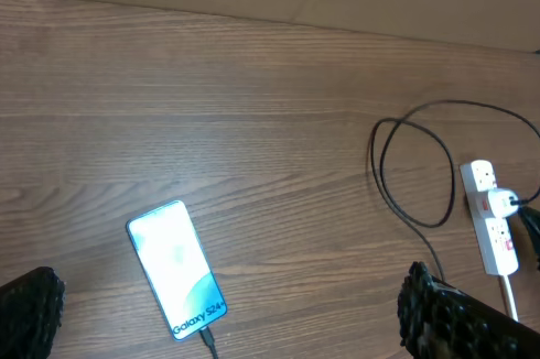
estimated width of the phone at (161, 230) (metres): 0.074
